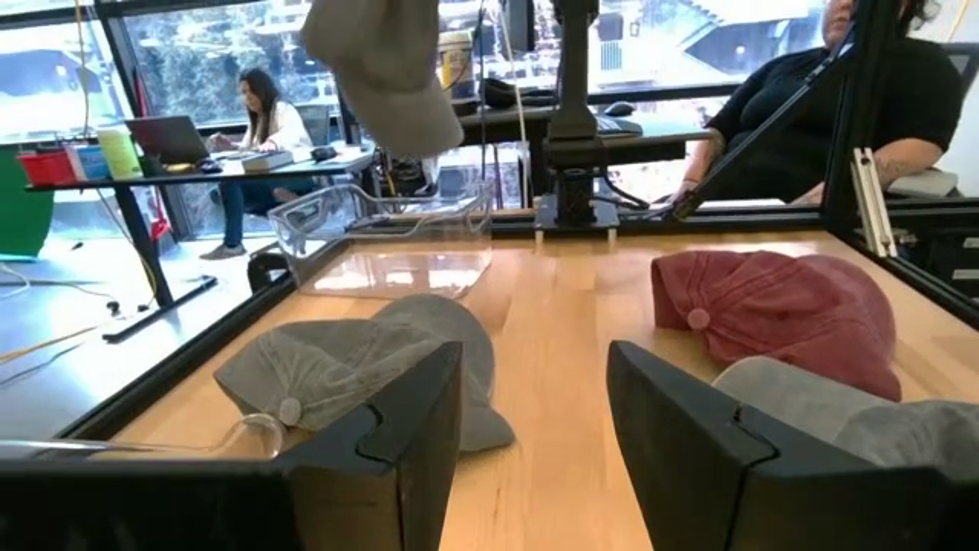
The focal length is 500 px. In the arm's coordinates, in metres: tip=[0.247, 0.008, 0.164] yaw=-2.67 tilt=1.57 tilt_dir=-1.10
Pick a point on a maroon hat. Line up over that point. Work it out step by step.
Maroon hat: pixel (797, 311)
Going straight down, the gripper lands: below the image
Gap right in the image ≈ 0.217 m
Gap up in the image ≈ 0.250 m
Image right, in the arm's axes = (cos(yaw), sin(yaw)) = (cos(-2.67), sin(-2.67)) = (-0.891, -0.454)
Image up, in the arm's axes = (-sin(yaw), cos(yaw)) = (0.454, -0.891)
Move = gap right × image right + gap up × image up = 0.217 × (-0.891, -0.454) + 0.250 × (0.454, -0.891) = (-0.080, -0.321) m
Target = tip + move = (0.247, 0.008) + (-0.080, -0.321) = (0.167, -0.313) m
Length of the move = √((-0.080)² + (-0.321)²) = 0.331 m
Lined up to begin with (within 0.02 m)? 0.331 ≥ 0.02, so no
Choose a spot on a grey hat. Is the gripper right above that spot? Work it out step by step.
Grey hat: pixel (920, 433)
Going straight down, the gripper lands: below the image
Gap right in the image ≈ 0.202 m
Gap up in the image ≈ 0.112 m
Image right, in the arm's axes = (cos(yaw), sin(yaw)) = (cos(-2.67), sin(-2.67)) = (-0.891, -0.454)
Image up, in the arm's axes = (-sin(yaw), cos(yaw)) = (0.454, -0.891)
Move = gap right × image right + gap up × image up = 0.202 × (-0.891, -0.454) + 0.112 × (0.454, -0.891) = (-0.129, -0.192) m
Target = tip + move = (0.247, 0.008) + (-0.129, -0.192) = (0.118, -0.184) m
Length of the move = √((-0.129)² + (-0.192)²) = 0.231 m
Lined up (within 0.02 m)? 0.231 ≥ 0.02, so no
